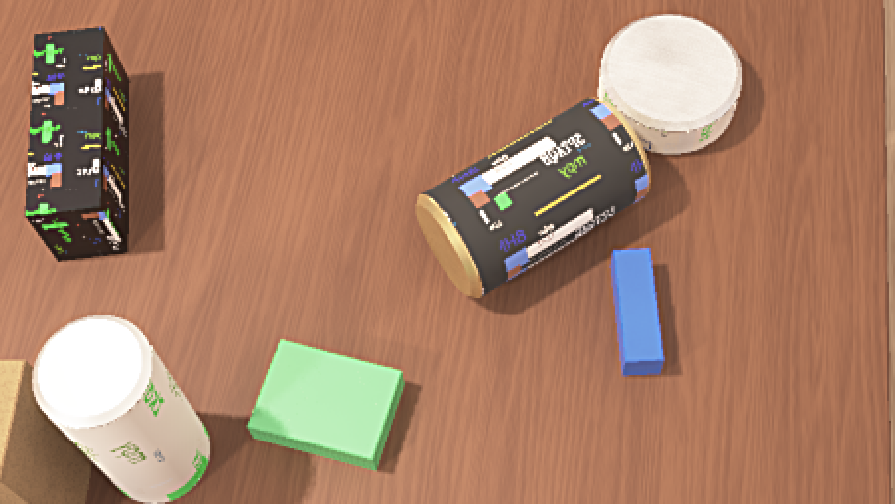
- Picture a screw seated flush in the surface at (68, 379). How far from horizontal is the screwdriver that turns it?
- 90°
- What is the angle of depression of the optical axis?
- 64°
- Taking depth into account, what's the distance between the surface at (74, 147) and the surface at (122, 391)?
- 19.9 centimeters
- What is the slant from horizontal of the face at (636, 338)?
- 0°
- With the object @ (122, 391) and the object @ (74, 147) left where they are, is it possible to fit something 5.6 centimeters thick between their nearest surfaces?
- yes
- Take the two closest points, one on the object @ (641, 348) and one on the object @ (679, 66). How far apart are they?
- 7.3 centimeters
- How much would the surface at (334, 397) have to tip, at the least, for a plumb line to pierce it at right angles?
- 0°
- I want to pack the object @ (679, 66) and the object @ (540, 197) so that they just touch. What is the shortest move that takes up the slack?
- 1.5 centimeters
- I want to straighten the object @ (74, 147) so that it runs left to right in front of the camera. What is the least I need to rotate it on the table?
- 83°
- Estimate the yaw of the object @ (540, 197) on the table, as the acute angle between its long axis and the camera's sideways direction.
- 33°
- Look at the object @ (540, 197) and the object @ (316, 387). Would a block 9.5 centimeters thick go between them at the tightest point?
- no
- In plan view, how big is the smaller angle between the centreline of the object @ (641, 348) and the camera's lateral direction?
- 88°
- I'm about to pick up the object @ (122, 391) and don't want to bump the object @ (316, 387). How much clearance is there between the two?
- 2.3 centimeters
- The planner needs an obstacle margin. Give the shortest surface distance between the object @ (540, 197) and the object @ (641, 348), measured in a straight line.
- 1.7 centimeters
